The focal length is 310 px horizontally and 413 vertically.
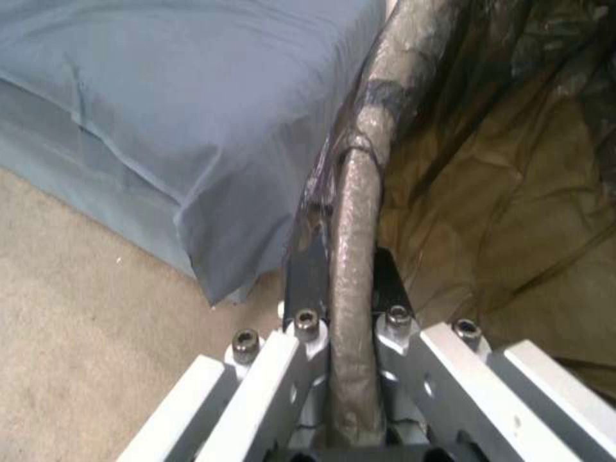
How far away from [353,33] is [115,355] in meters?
0.635

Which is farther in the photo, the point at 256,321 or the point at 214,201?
the point at 256,321

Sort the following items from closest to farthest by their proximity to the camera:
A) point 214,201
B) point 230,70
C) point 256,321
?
point 214,201 → point 230,70 → point 256,321

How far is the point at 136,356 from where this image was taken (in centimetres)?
53.1

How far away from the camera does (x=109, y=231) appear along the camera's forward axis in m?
0.682

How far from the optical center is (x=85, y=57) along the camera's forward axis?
465mm

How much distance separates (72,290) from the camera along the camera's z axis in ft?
1.942

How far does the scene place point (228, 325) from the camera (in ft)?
1.889

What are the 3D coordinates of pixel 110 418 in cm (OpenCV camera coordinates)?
(-29.4, 20.8, 47.1)

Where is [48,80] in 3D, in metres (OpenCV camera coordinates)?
(-0.365, -0.164, 0.443)

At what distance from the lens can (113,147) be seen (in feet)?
1.335

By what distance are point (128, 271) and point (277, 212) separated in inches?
14.68

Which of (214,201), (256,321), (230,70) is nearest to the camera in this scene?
(214,201)

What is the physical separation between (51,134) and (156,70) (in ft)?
0.635

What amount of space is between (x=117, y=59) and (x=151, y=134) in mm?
164

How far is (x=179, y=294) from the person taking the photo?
0.605m

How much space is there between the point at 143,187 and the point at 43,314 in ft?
1.117

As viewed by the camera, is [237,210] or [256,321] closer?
[237,210]

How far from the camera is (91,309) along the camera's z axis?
572 mm

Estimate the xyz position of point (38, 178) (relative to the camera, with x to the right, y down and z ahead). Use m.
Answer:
(-0.619, -0.099, 0.724)

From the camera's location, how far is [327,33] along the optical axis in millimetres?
596

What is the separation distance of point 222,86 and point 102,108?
0.514ft

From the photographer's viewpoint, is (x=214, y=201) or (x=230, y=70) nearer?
(x=214, y=201)
